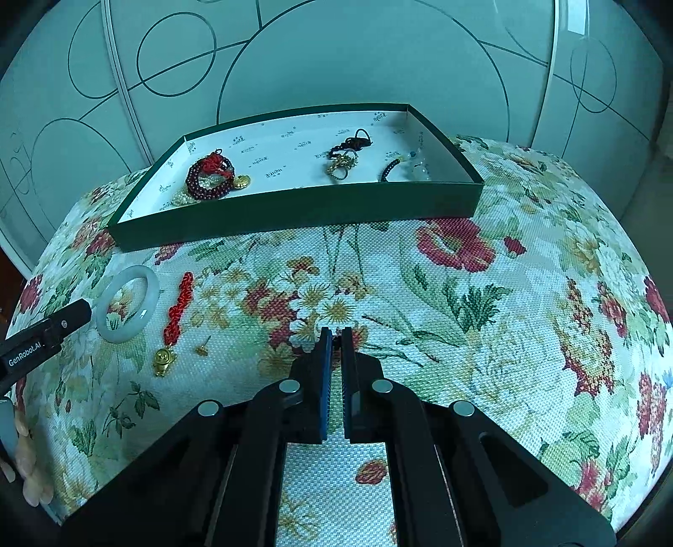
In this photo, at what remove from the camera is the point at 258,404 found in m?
0.07

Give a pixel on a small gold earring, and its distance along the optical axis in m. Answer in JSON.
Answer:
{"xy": [203, 347], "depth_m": 0.132}

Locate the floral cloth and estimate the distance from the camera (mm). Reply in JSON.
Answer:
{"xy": [484, 303], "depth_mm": 144}

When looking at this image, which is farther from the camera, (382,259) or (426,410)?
(382,259)

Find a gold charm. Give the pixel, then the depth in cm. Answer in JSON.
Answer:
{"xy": [177, 314], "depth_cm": 14.7}

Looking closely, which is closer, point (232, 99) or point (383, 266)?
point (383, 266)

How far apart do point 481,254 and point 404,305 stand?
76 mm

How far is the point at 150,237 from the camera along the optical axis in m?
0.18

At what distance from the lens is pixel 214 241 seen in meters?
0.19

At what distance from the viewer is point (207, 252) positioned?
186mm

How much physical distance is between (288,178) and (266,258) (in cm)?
10.6

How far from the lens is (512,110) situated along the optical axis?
0.995ft

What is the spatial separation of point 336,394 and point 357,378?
0.04 meters

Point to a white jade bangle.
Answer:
(126,303)

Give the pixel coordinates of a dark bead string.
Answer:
[388, 170]

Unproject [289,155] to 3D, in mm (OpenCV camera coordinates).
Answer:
(-55, -134, 275)

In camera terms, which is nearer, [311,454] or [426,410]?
[426,410]

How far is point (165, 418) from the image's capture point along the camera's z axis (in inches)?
4.20

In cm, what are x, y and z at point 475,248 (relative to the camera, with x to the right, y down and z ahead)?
(10.2, -1.7, 17.2)

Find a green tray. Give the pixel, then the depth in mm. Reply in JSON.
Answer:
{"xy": [303, 206], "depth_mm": 178}

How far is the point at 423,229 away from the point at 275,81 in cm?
30.6

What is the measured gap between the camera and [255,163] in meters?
0.27

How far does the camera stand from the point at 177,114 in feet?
1.01
